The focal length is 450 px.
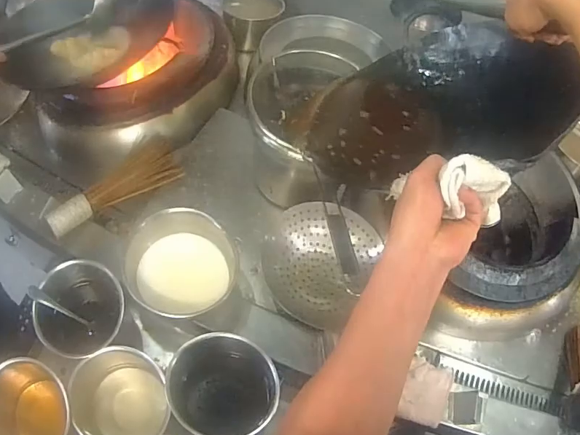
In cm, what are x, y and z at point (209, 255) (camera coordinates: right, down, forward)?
(-14.2, 6.5, 78.1)

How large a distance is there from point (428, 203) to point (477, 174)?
0.050m

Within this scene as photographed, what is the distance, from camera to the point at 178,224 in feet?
2.287

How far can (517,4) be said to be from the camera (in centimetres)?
33.1

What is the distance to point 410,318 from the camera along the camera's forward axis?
36.3 centimetres

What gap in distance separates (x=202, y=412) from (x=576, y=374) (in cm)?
69.8

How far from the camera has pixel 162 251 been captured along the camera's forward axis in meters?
0.776

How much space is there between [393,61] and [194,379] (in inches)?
25.42

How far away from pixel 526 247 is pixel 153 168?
83.3 cm

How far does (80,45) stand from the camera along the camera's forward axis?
0.877m

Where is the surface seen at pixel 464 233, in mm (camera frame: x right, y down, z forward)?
(154, 15, 376)

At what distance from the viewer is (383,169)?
0.622 metres

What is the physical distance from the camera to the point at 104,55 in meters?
0.898

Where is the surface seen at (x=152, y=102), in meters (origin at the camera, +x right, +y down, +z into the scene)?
(-0.298, -0.237, 0.897)

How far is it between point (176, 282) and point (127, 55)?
1.707 feet

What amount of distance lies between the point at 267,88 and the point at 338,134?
0.190 metres

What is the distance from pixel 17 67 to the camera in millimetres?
857

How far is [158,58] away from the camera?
1.106m
